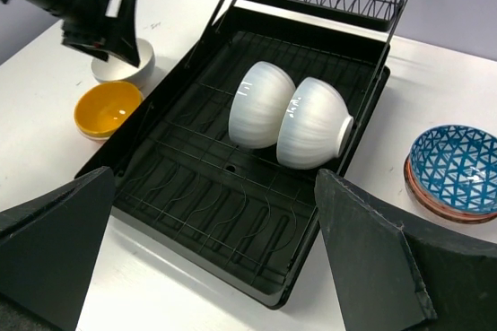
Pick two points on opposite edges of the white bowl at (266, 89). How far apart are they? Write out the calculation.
Actual size ≈ 10.9 cm
Edge pixels: (245, 146), (274, 65)
Apparent size = √((274 - 245)² + (146 - 65)²) = 86 px
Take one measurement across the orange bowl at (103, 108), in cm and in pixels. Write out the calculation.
Actual size ≈ 11.5 cm
Edge pixels: (80, 132), (129, 83)
Apparent size = √((129 - 80)² + (132 - 83)²) = 69 px
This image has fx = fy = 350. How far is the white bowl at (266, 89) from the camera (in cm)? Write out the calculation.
Depth = focal length × actual size / apparent size = 350 × 10.9 / 86 = 44.4 cm
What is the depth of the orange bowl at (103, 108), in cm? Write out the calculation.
Depth = focal length × actual size / apparent size = 350 × 11.5 / 69 = 58.3 cm
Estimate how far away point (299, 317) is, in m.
0.416
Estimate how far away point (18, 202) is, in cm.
56.1
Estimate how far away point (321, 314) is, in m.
0.414
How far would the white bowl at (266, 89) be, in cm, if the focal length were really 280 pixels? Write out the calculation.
Depth = focal length × actual size / apparent size = 280 × 10.9 / 86 = 35.5 cm
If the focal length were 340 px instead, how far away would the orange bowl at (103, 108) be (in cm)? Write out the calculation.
Depth = focal length × actual size / apparent size = 340 × 11.5 / 69 = 56.7 cm
